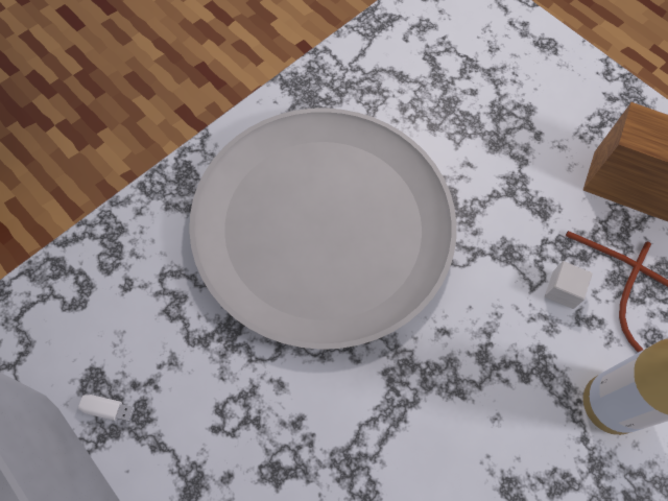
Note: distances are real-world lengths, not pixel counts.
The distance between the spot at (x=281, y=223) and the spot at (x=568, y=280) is 10.7 inches.
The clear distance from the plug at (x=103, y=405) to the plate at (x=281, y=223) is 4.4 inches.
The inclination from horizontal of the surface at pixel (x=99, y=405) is 1 deg.
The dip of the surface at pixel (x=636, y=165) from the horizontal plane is 90 deg.
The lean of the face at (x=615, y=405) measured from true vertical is 0 deg.
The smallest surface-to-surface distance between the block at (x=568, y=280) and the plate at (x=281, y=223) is 3.7 inches.
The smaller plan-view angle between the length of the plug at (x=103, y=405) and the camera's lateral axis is 13 deg.
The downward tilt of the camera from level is 67 deg.
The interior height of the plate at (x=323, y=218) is 0.6 inches.
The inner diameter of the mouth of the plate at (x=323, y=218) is 9.6 inches.
